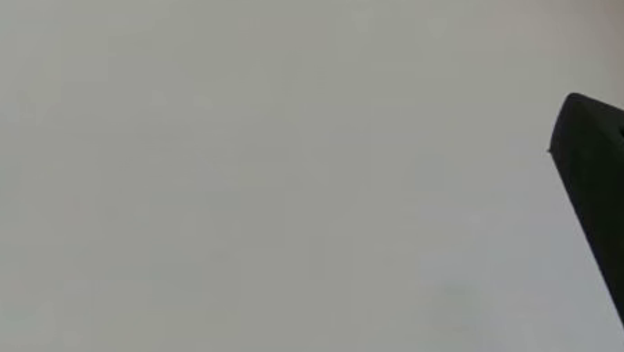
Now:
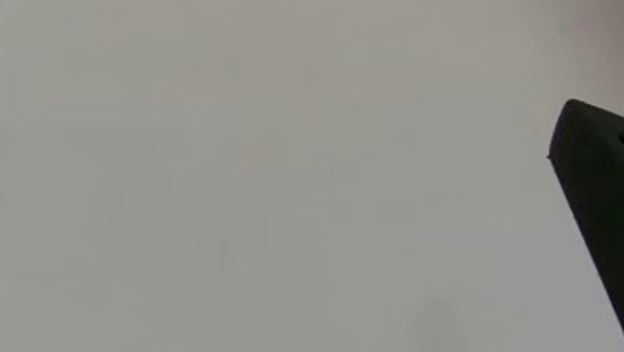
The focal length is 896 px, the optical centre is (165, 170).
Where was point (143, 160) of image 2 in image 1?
[151, 150]
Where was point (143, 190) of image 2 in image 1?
[152, 181]
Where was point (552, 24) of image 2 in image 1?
[560, 3]
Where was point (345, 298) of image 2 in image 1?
[356, 283]
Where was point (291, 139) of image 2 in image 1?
[299, 126]
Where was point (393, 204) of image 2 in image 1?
[403, 188]
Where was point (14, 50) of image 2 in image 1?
[21, 45]
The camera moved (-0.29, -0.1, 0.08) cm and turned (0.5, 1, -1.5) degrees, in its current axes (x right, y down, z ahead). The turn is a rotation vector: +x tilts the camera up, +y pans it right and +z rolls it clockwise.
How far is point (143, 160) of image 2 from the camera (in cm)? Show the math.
In image 1: (151, 150)
Lens distortion: small
Corrected for the turn = (151, 150) rotated by (-0.5, -1, 1.5) degrees = (136, 157)
Parallax in x = 136 - 143 = -7 px, too small to triangulate
Depth by eye ≈ 37.3 cm
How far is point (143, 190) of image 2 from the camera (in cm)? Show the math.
In image 1: (152, 181)
Lens distortion: small
Corrected for the turn = (152, 181) rotated by (-0.5, -1, 1.5) degrees = (136, 188)
Parallax in x = 136 - 143 = -7 px, too small to triangulate
Depth by eye ≈ 36.1 cm
